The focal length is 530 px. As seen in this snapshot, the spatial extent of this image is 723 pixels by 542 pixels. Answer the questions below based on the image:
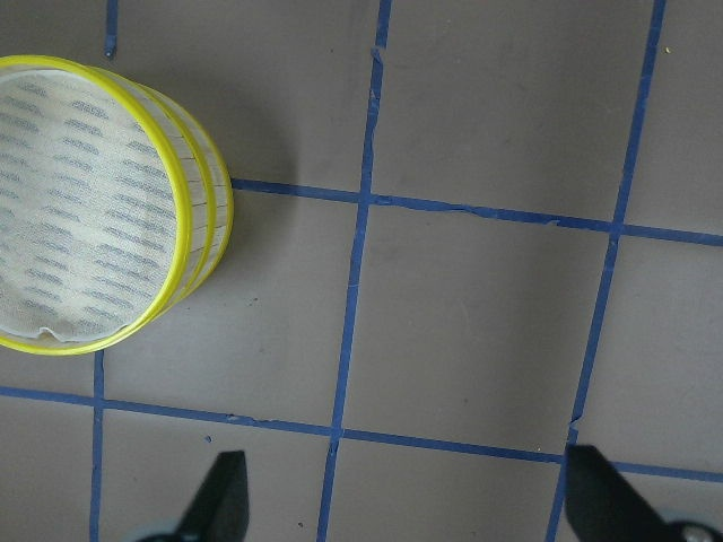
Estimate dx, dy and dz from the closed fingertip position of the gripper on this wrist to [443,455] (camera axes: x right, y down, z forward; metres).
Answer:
(0.069, 0.130, 0.373)

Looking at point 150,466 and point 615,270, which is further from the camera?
point 150,466

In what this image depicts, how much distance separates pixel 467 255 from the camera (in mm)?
495

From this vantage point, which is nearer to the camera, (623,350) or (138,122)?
(138,122)

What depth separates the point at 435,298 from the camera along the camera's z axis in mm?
504

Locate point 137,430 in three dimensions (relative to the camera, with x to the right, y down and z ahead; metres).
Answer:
(-0.234, 0.165, 0.541)

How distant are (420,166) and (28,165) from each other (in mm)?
322

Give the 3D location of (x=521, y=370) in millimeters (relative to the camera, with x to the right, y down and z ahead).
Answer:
(154, 98, 514)

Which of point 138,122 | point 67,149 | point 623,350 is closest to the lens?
point 138,122

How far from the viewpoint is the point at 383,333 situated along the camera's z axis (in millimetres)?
512

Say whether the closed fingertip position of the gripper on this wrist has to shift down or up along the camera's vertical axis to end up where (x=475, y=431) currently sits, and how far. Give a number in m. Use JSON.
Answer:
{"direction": "down", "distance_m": 0.104}

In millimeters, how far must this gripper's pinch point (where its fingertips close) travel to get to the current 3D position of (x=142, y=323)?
283

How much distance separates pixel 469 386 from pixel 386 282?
0.133 meters

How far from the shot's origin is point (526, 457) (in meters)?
0.530

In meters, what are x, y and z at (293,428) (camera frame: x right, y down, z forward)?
(-0.072, 0.160, 0.534)

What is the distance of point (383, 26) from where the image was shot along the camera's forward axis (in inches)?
18.15

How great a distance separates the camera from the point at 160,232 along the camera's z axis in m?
0.411

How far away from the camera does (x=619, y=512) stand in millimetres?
115

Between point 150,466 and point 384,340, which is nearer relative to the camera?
point 384,340

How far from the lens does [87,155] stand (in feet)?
1.323

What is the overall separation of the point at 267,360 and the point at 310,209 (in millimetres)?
156

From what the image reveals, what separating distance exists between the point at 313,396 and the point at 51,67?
355mm

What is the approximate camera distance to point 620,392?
20.23 inches

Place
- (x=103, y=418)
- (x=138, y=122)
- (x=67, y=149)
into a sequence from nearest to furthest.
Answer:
(x=138, y=122), (x=67, y=149), (x=103, y=418)

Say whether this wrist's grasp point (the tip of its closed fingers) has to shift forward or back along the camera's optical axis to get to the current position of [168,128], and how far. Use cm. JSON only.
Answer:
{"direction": "forward", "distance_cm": 23.3}

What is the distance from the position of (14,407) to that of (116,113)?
347 mm

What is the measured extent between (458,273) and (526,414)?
16.0cm
